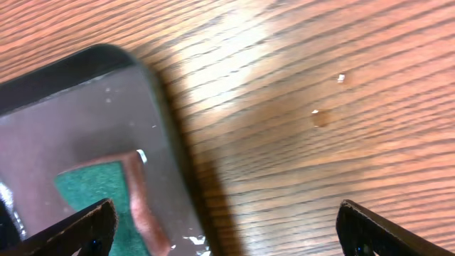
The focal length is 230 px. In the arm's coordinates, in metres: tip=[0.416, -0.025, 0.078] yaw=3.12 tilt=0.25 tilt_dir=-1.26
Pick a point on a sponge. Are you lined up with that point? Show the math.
Sponge: pixel (92, 188)
Where the gripper would land: (235, 152)
Offset right in the image ≈ -0.097 m
Offset up in the image ≈ -0.019 m
Image right, in the arm's axes = (cos(yaw), sin(yaw)) = (cos(3.12), sin(3.12)) = (-1.000, 0.022)
Image up, in the arm's axes = (-sin(yaw), cos(yaw)) = (-0.022, -1.000)
Move = offset right * image right + offset up * image up = -0.097 * (-1.000, 0.022) + (-0.019) * (-0.022, -1.000) = (0.097, 0.017) m
New position = tip + move = (0.416, -0.025) + (0.097, 0.017) = (0.513, -0.008) m
Length of the move = sqrt(0.097^2 + 0.017^2) = 0.098 m
Lined up (within 0.02 m)? 0.098 >= 0.02, so no
